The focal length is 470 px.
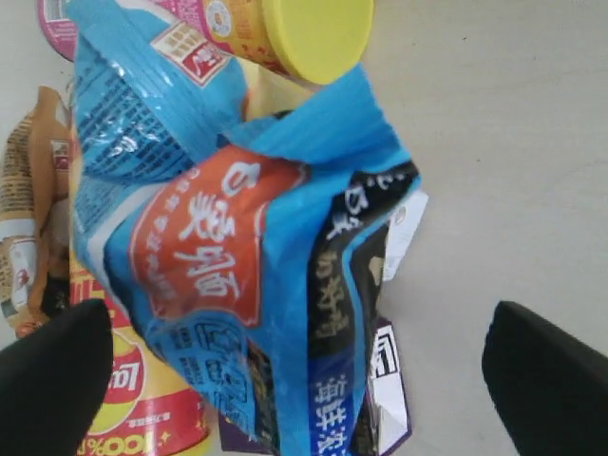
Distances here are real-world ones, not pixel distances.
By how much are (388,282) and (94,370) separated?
13.6 cm

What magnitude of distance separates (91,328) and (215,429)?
7.19 inches

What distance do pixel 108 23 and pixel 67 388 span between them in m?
0.12

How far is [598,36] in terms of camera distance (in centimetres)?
17.6

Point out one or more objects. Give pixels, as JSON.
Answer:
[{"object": "blue packet", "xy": [227, 247]}]

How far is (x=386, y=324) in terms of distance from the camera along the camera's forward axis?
214mm

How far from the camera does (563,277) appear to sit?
175 mm

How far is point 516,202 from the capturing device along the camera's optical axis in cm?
18.7

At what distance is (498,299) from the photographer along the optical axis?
18.8 cm

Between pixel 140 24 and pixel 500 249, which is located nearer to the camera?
pixel 140 24

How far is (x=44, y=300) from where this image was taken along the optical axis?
277mm

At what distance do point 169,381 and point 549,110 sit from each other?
213mm

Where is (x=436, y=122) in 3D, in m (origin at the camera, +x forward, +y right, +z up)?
(0.211, 0.060, 0.039)

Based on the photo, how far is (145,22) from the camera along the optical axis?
16.3 cm

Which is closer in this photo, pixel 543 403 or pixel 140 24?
pixel 543 403

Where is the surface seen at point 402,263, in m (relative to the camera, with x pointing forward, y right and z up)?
(0.214, 0.045, -0.025)

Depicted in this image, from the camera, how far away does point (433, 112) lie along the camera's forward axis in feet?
0.69

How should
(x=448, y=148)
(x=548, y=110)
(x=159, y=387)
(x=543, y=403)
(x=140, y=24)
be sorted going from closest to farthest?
(x=543, y=403), (x=140, y=24), (x=548, y=110), (x=448, y=148), (x=159, y=387)
